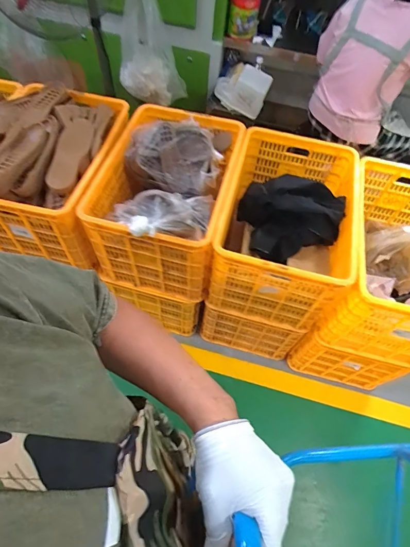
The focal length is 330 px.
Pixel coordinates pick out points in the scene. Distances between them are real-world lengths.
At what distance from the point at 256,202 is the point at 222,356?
780 mm

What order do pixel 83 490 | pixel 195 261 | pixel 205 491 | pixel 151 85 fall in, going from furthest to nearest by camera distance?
pixel 151 85, pixel 195 261, pixel 205 491, pixel 83 490

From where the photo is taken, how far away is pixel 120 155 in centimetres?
120.8

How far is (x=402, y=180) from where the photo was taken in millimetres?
1289

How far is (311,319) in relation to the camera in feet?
3.923

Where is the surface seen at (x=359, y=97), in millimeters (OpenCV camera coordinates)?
(665, -758, 1433)

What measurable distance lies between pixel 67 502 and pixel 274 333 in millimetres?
1213

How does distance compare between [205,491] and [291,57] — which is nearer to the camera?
[205,491]

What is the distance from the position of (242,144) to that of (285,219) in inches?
13.31

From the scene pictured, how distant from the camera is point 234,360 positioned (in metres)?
1.583

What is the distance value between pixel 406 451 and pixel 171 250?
0.752 m

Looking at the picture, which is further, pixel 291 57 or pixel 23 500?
pixel 291 57

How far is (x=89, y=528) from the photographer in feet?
0.685

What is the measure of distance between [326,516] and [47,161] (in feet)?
5.406

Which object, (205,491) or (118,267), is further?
(118,267)

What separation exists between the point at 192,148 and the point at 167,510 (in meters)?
1.129

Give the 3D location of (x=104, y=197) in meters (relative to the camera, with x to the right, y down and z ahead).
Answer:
(-0.354, -0.270, 1.179)

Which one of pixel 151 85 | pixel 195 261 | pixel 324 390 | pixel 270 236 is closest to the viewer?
pixel 195 261

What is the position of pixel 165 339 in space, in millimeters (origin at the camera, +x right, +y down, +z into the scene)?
(-48, 81, 407)

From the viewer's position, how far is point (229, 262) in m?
1.019

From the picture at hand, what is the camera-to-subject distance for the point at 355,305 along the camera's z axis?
3.284 ft

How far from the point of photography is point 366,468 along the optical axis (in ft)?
4.075

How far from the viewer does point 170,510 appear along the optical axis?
0.320 metres
